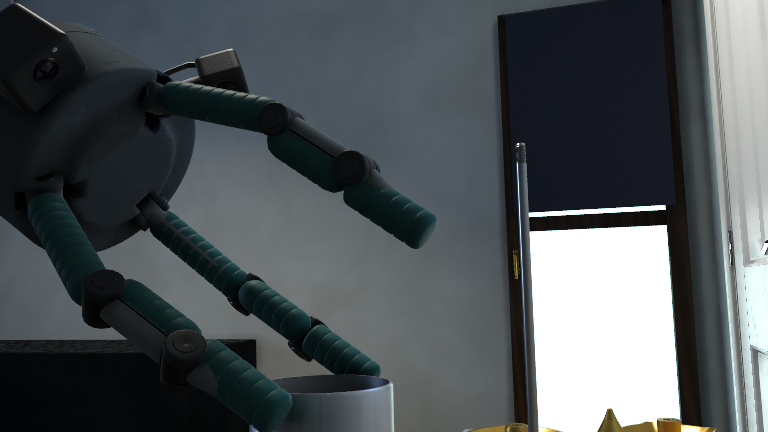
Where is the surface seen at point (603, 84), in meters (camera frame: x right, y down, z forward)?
(0.891, -0.534, 2.718)

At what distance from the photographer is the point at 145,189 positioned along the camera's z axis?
1.097 ft

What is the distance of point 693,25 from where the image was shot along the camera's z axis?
8.960 feet

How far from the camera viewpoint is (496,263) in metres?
2.885

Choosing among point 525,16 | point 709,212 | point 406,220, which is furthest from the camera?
point 525,16

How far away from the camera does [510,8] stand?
2977 mm

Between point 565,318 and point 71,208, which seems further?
point 565,318

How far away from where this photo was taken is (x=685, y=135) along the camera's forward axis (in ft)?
8.856

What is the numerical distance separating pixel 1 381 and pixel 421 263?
5.886 ft

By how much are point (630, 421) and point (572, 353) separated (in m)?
0.336

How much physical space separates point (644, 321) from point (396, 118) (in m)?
1.379

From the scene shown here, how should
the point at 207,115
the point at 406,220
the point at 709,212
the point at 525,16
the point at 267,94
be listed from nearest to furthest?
the point at 406,220, the point at 207,115, the point at 709,212, the point at 525,16, the point at 267,94

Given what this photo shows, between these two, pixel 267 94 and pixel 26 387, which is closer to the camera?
pixel 26 387

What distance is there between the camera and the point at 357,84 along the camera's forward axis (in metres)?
3.173

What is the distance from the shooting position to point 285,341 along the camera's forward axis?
3158 millimetres

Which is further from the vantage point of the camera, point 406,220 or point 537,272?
point 537,272

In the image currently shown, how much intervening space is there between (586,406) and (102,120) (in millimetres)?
2719

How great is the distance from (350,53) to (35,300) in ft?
7.142

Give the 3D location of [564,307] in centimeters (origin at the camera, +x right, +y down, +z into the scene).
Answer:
(74.8, 37.9, 277.6)

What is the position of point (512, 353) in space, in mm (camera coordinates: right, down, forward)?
(531, 568, 2768)

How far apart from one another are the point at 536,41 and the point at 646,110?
0.535m

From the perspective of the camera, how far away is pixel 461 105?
3004 mm

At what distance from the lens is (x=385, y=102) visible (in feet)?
10.234
